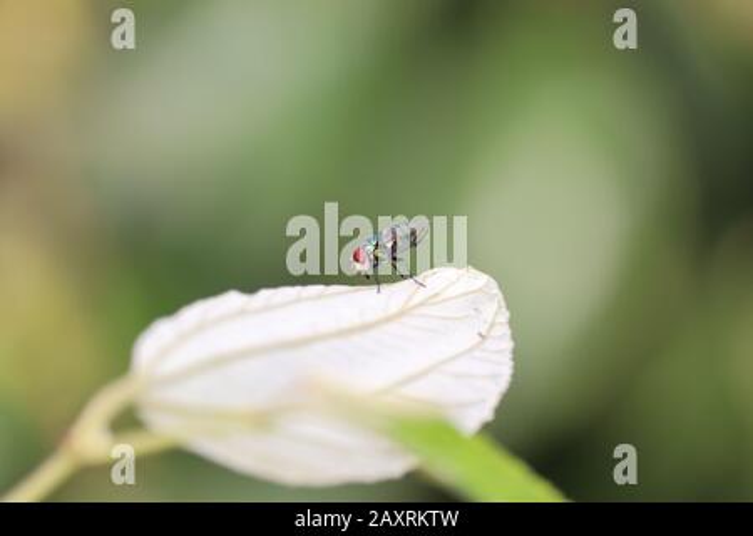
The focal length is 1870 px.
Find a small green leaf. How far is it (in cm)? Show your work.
Position in the image: (471, 463)
Endpoints: (385, 422), (564, 499)
Size in the image = sqrt((564 - 385)**2 + (499 - 422)**2) = 195 px
Actual size ~ 2.1 cm
Depth = focal length * actual size / size in the image = 1870 * 2.1 / 195 = 20.1 cm
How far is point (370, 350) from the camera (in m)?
0.235
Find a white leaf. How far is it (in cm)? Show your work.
Position in the image: (333, 349)
Endpoints: (139, 399), (511, 342)
Size in the image = sqrt((511 - 139)**2 + (399 - 342)**2) = 376 px
Actual size ~ 4.6 cm
Depth = focal length * actual size / size in the image = 1870 * 4.6 / 376 = 22.9 cm
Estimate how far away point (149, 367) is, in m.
0.227
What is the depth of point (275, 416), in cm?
21.5
